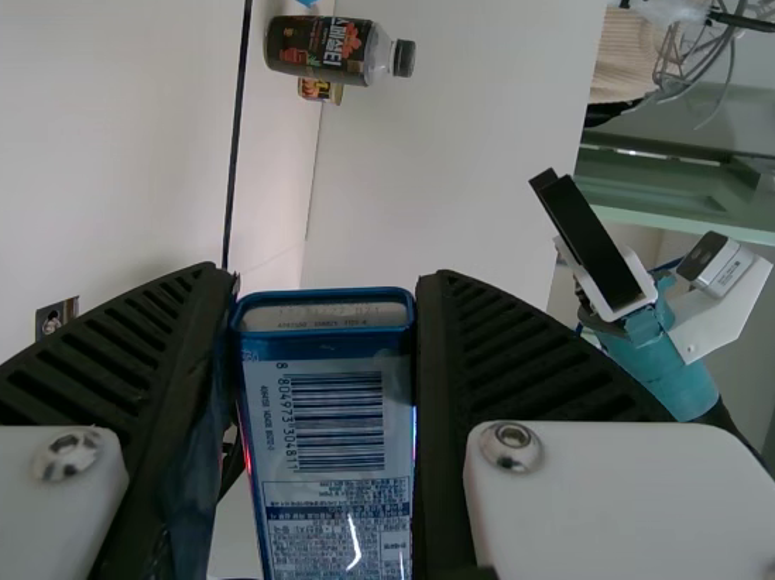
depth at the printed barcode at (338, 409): 0.11 m.
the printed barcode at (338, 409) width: 0.02 m.
